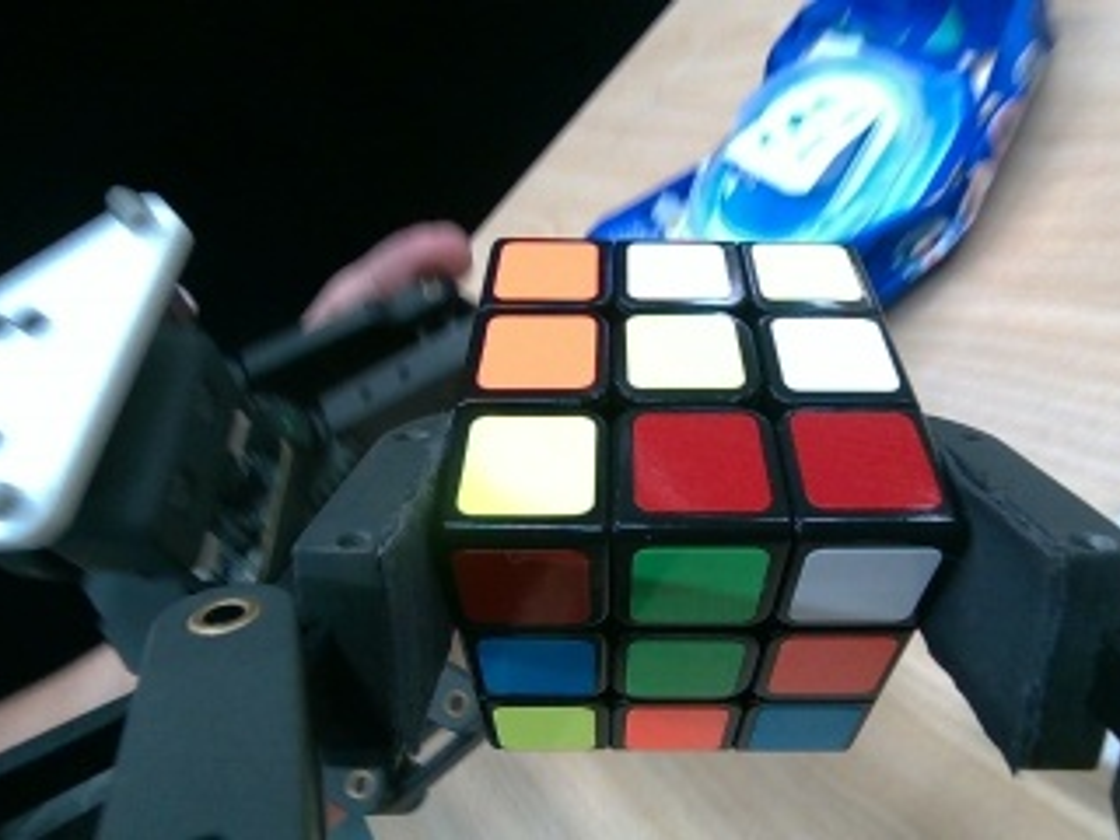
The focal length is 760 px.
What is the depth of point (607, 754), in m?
0.221
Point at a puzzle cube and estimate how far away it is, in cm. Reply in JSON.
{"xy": [691, 481], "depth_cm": 8.5}
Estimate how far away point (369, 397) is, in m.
0.179
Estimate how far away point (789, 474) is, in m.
0.086
